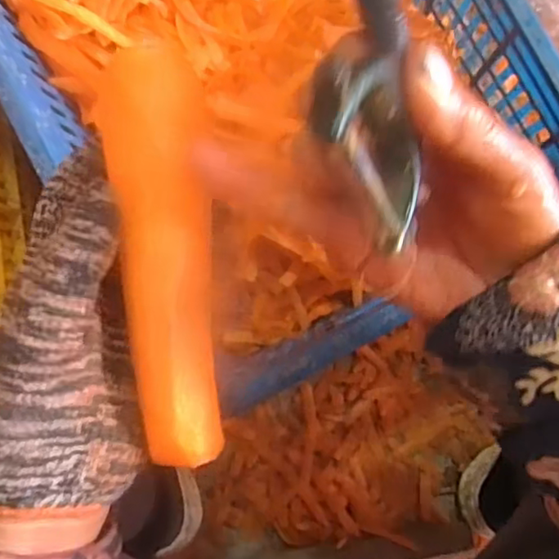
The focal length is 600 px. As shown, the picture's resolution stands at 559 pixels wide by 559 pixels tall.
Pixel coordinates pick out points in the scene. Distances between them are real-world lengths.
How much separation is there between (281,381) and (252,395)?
2.1 centimetres

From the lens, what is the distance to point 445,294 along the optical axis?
0.218m

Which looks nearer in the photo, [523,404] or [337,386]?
[523,404]

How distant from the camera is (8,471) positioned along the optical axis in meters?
0.216

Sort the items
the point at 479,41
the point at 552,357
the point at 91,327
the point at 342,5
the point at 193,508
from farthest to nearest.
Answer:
the point at 193,508 > the point at 342,5 > the point at 479,41 > the point at 91,327 > the point at 552,357

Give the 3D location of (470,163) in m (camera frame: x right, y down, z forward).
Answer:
(0.059, -0.036, 0.178)

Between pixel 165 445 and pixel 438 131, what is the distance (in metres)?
0.160

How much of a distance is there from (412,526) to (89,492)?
515mm

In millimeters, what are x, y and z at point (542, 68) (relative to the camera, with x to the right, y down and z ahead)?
(185, -149, 394)

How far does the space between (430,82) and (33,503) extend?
19.5 cm

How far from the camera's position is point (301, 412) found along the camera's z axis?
68.1 centimetres

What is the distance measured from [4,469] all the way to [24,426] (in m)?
0.016

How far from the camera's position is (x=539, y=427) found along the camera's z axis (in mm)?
218

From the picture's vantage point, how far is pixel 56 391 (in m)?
0.216

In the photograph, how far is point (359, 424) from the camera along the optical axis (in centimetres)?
67.5

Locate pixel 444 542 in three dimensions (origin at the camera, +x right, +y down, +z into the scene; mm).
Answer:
(178, 278, 660)

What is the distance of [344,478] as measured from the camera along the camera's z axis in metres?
0.675

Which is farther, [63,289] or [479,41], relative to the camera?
[479,41]

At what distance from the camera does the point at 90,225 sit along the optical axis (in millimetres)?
214

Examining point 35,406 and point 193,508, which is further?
point 193,508

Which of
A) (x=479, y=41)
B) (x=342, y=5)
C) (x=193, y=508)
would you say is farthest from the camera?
(x=193, y=508)

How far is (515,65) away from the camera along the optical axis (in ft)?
1.367
